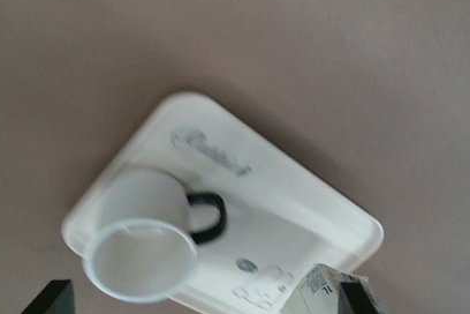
1. I'm curious how wide the cup at pixel (139, 255) is. Give it in metres. Just the number.
0.092
